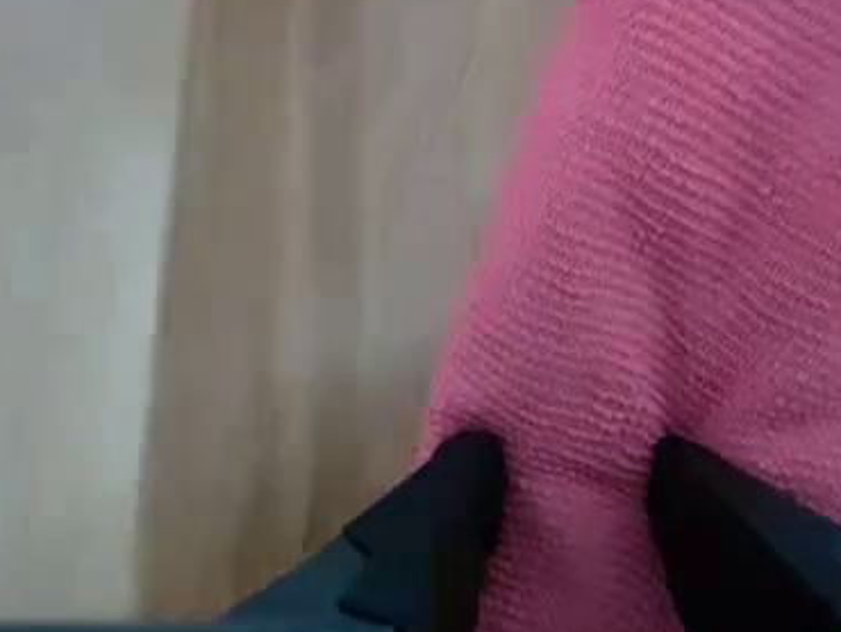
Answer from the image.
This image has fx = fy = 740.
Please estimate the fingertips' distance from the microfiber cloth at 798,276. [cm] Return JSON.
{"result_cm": 4.3}
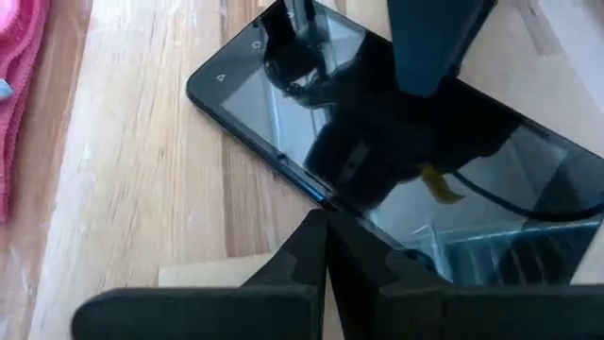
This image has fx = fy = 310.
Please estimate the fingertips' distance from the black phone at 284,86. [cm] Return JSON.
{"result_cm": 6.6}
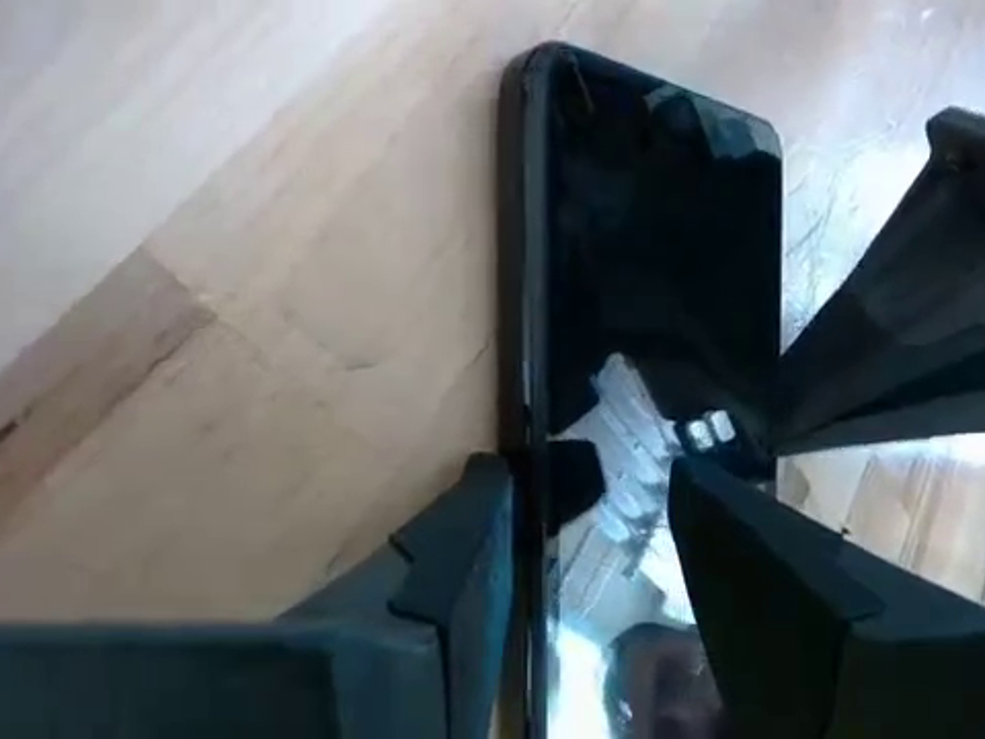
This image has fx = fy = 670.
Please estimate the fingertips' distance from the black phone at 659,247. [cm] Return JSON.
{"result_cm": 4.3}
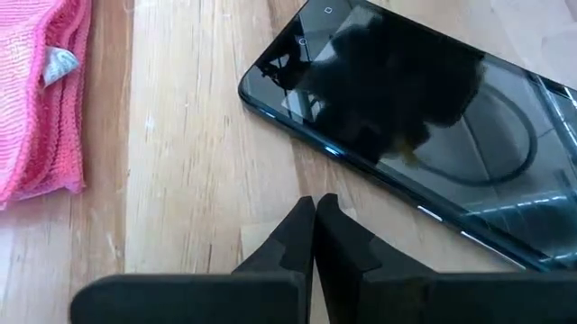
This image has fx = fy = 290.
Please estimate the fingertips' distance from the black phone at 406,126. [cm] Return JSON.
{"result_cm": 5.5}
